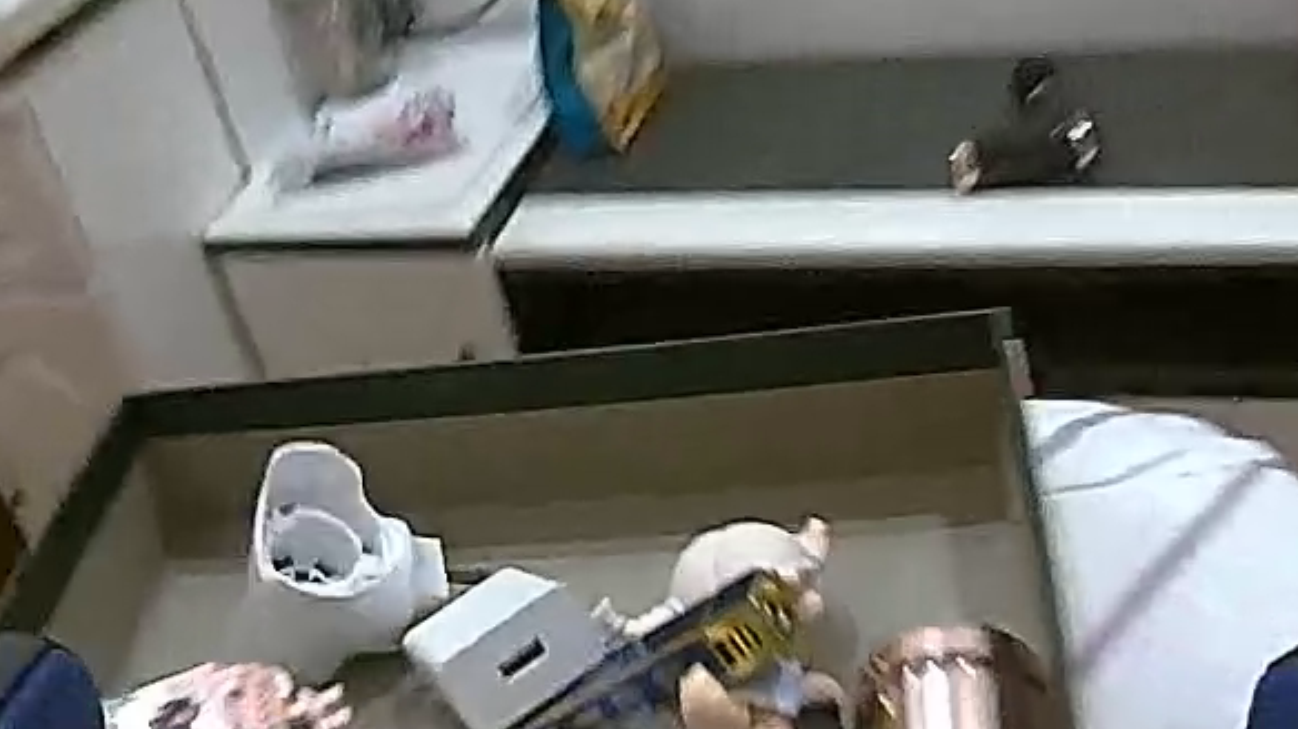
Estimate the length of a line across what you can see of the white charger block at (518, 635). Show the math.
True span ≈ 4.0 cm
Edges: (445, 698), (570, 591)
Apparent span = √((570 - 445)² + (698 - 591)²) = 165 px
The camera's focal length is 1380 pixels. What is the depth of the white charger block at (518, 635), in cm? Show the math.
Distance = focal length · true span / apparent span = 1380 · 4.0 / 165 = 33.5 cm
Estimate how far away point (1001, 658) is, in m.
0.29
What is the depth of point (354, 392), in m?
0.41
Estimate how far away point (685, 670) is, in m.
0.31
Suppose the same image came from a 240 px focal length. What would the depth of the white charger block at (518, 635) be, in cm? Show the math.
Distance = focal length · true span / apparent span = 240 · 4.0 / 165 = 5.8 cm
